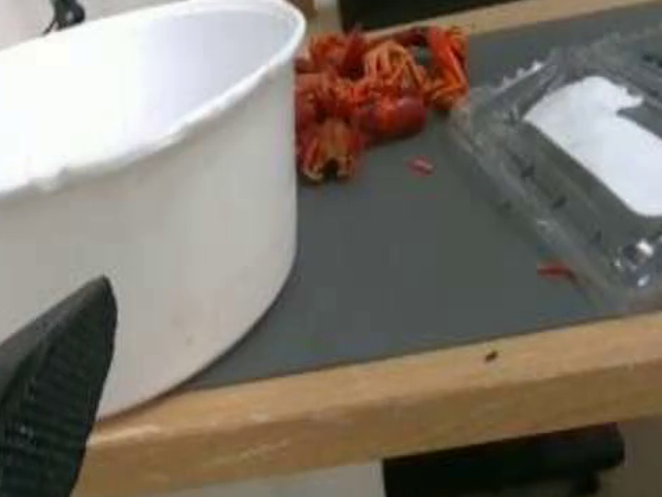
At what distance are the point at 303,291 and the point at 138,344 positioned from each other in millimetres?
92

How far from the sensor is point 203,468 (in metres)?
0.279

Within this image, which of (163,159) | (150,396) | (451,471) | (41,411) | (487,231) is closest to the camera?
(41,411)

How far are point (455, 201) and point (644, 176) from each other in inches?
4.10

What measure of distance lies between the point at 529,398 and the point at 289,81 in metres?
0.144

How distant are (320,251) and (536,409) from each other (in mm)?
136

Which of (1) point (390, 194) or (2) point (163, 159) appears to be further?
(1) point (390, 194)

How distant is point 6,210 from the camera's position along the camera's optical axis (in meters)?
0.226

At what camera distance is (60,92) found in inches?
16.29

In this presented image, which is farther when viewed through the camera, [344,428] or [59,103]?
[59,103]

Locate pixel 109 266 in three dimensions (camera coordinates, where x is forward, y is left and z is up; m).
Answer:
(0.248, 0.081, -0.005)

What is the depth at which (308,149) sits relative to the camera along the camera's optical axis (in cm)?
43.8

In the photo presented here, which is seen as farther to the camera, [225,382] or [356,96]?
[356,96]

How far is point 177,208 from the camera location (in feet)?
0.837

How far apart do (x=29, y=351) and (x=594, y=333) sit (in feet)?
0.770

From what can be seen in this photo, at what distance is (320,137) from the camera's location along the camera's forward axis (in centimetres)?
42.9

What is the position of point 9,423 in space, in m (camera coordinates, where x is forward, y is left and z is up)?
(0.085, 0.040, -0.016)

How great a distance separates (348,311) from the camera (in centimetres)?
31.7

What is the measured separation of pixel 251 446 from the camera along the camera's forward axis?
0.275m

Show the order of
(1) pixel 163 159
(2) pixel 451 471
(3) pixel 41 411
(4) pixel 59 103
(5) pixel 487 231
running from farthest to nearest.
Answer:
(2) pixel 451 471 → (4) pixel 59 103 → (5) pixel 487 231 → (1) pixel 163 159 → (3) pixel 41 411

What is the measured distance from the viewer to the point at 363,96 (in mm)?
462

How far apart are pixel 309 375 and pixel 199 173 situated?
8.0cm

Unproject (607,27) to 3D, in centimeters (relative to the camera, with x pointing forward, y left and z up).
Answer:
(58.9, -24.4, 14.7)
